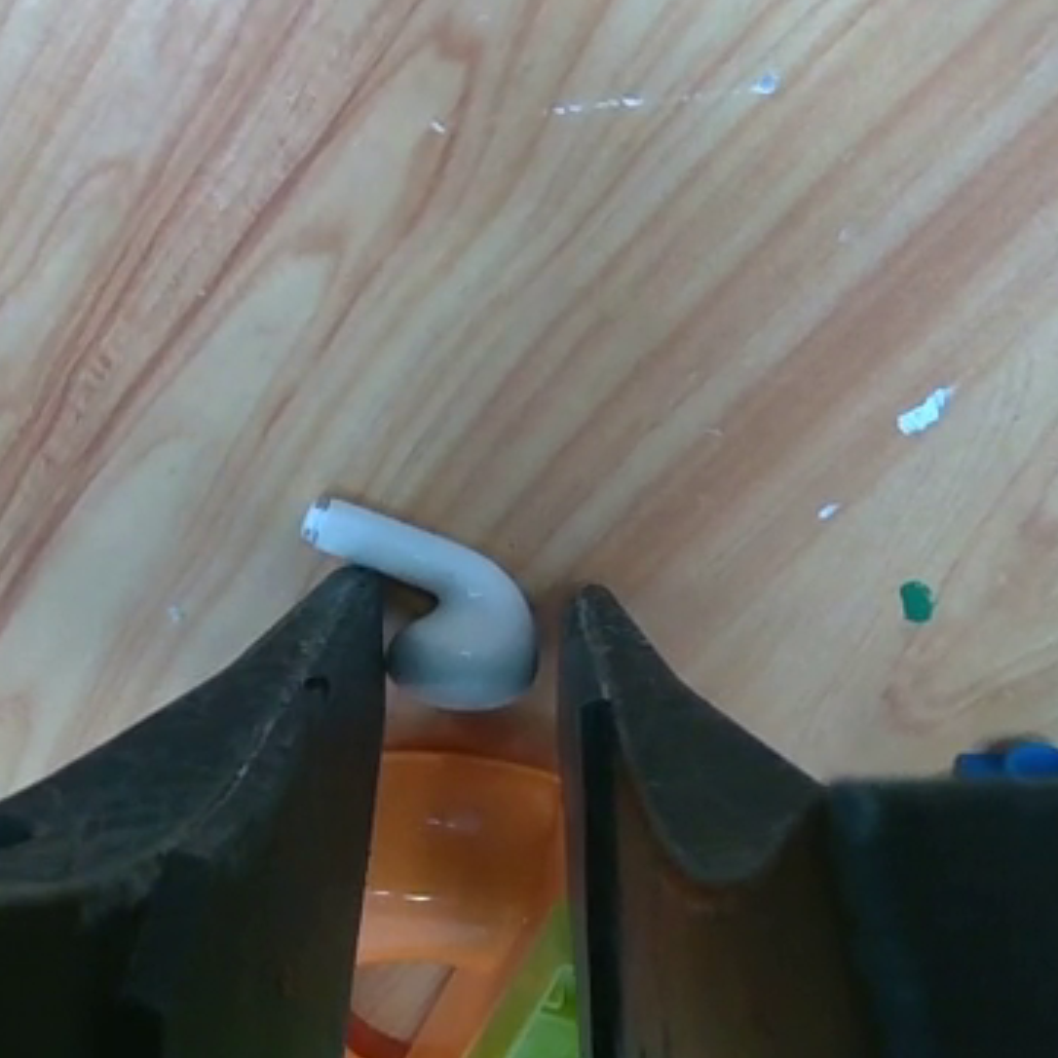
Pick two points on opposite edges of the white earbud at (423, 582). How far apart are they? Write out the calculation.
Actual span ≈ 2.7 cm
Endpoints: (382, 516), (500, 704)
Span in the image = √((500 - 382)² + (704 - 516)²) = 222 px
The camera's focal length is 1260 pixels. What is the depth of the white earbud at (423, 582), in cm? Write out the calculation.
Distance = focal length × actual span / span in the image = 1260 × 2.7 / 222 = 15.3 cm
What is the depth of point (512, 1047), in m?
0.146
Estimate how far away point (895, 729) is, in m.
0.158
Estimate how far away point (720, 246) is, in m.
0.129
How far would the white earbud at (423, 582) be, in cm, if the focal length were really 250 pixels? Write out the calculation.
Distance = focal length × actual span / span in the image = 250 × 2.7 / 222 = 3.0 cm
